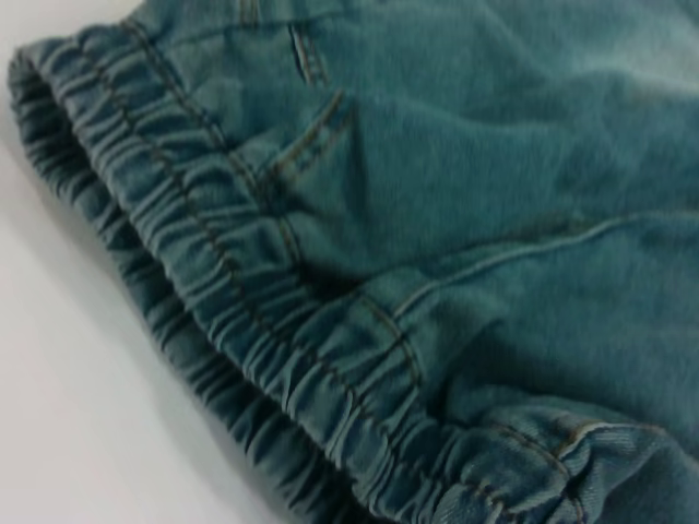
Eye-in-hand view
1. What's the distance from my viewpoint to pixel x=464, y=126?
25.1 cm
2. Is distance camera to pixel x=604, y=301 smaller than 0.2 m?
No
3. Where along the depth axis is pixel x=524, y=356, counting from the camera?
24.5 cm
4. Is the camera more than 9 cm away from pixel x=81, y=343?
Yes
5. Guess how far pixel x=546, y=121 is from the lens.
26.8 cm
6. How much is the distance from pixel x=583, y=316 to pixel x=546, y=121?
7.9 cm
